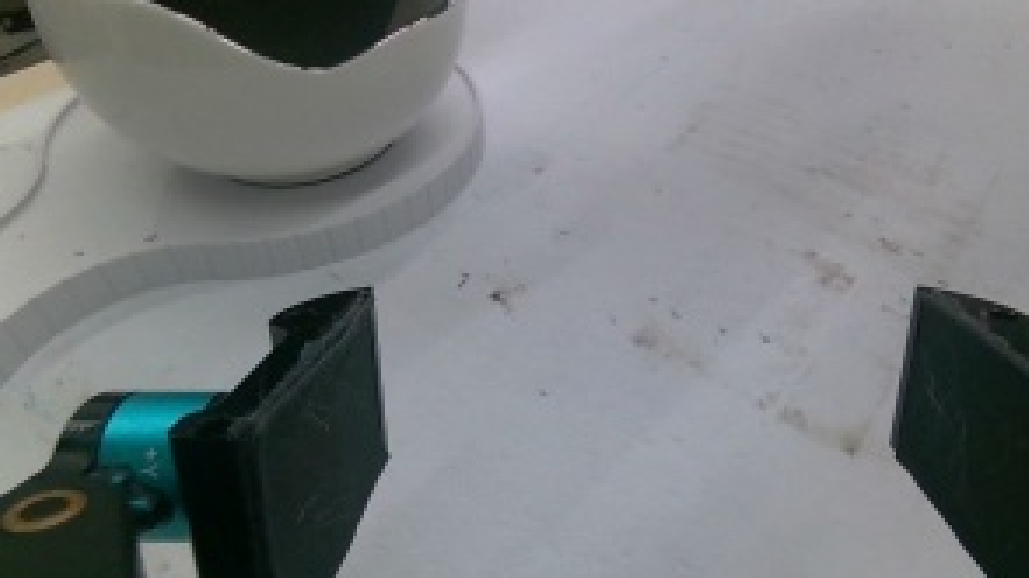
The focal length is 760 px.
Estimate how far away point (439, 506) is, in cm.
19.8
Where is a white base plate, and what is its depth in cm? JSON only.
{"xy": [134, 225], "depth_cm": 25.4}
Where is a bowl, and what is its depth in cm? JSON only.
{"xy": [246, 82], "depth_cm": 21.7}
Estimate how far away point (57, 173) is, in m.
0.28
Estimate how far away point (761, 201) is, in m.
0.30
